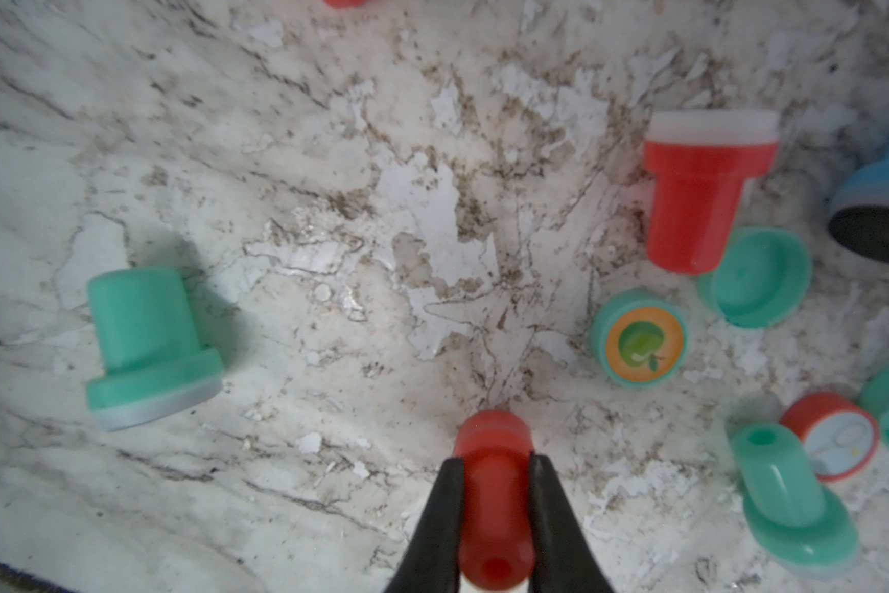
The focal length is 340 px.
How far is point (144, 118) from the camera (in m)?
0.087
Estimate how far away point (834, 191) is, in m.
0.096
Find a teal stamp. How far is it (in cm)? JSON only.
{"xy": [148, 347], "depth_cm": 8.4}
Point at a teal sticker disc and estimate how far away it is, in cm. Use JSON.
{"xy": [639, 347], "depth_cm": 9.8}
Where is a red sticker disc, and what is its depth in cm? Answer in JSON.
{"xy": [830, 436], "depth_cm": 10.8}
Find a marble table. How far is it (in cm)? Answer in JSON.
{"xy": [366, 191], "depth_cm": 9.3}
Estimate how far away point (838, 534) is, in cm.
9.7
